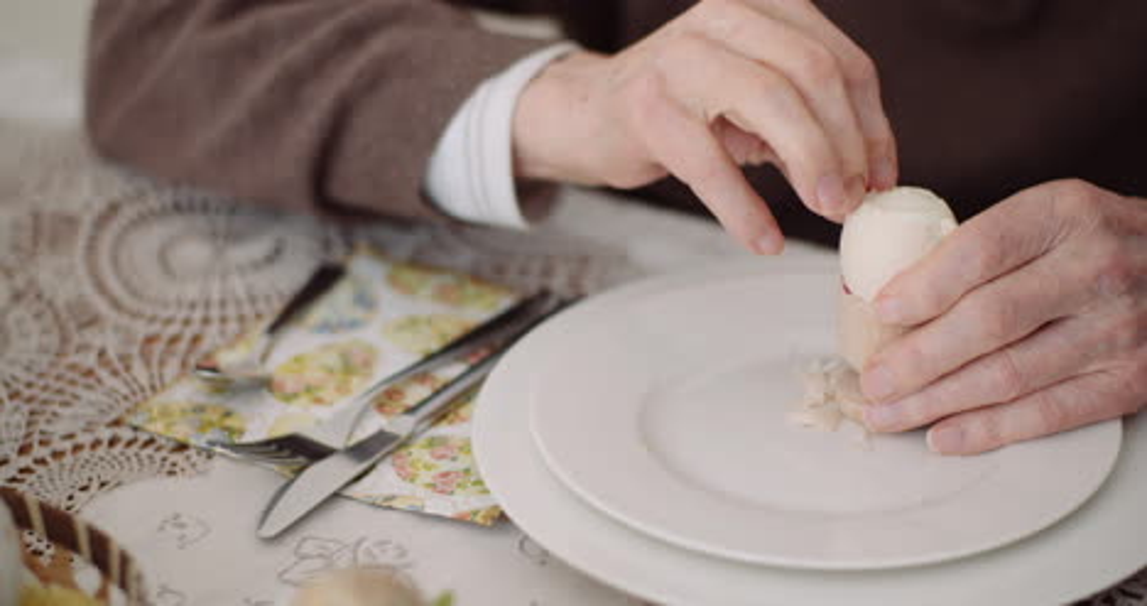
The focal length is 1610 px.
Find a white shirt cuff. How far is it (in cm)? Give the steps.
Position in the image: (486, 148)
Edge pixels: (459, 217), (528, 55)
Apparent span = √((528 - 459)² + (217 - 55)²) = 176 px
Actual span ≈ 8.0 cm
Distance = focal length × actual span / apparent span = 1610 × 8.0 / 176 = 73.2 cm
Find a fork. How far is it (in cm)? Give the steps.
Position in the image: (366, 398)
Edge pixels: (229, 455), (557, 298)
Apparent span = √((557 - 229)² + (455 - 298)²) = 364 px
Actual span ≈ 13.7 cm
Distance = focal length × actual span / apparent span = 1610 × 13.7 / 364 = 60.6 cm
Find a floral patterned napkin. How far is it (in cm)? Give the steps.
Position in the image: (344, 366)
Edge pixels: (128, 415), (461, 366)
Apparent span = √((461 - 128)² + (415 - 366)²) = 337 px
Actual span ≈ 13.8 cm
Distance = focal length × actual span / apparent span = 1610 × 13.8 / 337 = 65.9 cm
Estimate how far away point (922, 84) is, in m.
0.820
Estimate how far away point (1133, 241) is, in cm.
59.8
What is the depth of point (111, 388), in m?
0.651
